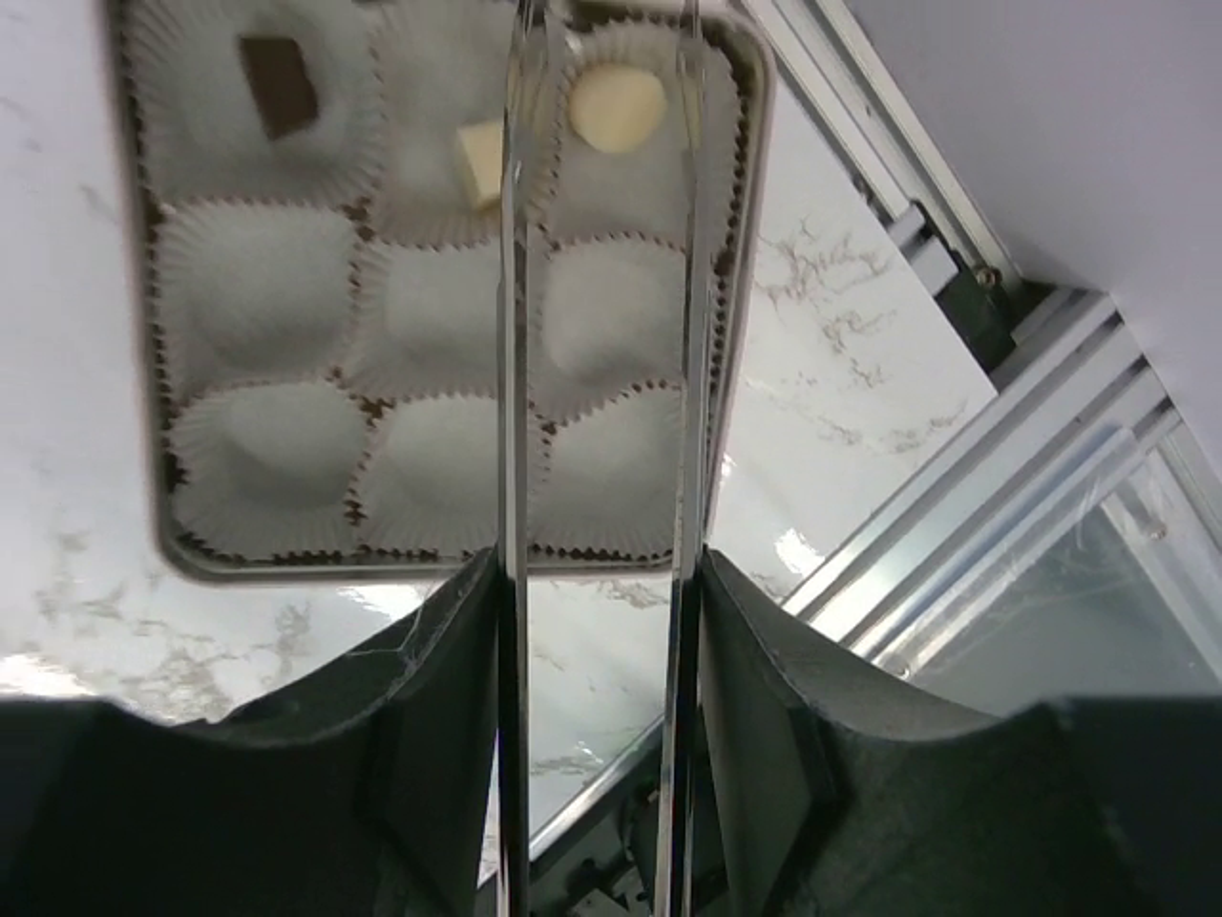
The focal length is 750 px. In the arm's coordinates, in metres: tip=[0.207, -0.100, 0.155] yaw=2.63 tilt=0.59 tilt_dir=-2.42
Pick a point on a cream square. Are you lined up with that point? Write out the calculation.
Cream square: at (480, 159)
Going straight down, the gripper lands at: (525, 415)
Offset right in the picture: about -0.012 m
Offset up in the picture: about 0.083 m
Picture right, in the arm's axes = (cos(yaw), sin(yaw)) = (cos(2.63), sin(2.63)) = (-0.872, 0.490)
Picture up, in the arm's axes = (-sin(yaw), cos(yaw)) = (-0.490, -0.872)
Move = offset right * picture right + offset up * picture up = -0.012 * (-0.872, 0.490) + 0.083 * (-0.490, -0.872) = (-0.030, -0.078) m
Goal = tip + move = (0.207, -0.100) + (-0.030, -0.078) = (0.177, -0.178) m
Length of the move = sqrt((-0.030)^2 + (-0.078)^2) = 0.084 m
Lined up (within 0.02 m)? 0.084 >= 0.02, so no
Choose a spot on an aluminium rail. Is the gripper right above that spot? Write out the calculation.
Aluminium rail: at (955, 249)
Going straight down, the gripper lands at: (525, 415)
Offset right in the picture: about 0.203 m
Offset up in the picture: about 0.052 m
Picture right, in the arm's axes = (cos(yaw), sin(yaw)) = (cos(2.63), sin(2.63)) = (-0.872, 0.490)
Picture up, in the arm's axes = (-sin(yaw), cos(yaw)) = (-0.490, -0.872)
Move = offset right * picture right + offset up * picture up = 0.203 * (-0.872, 0.490) + 0.052 * (-0.490, -0.872) = (-0.202, 0.054) m
Goal = tip + move = (0.207, -0.100) + (-0.202, 0.054) = (0.005, -0.046) m
Length of the move = sqrt((-0.202)^2 + 0.054^2) = 0.209 m
Lined up (within 0.02 m)? 0.209 >= 0.02, so no
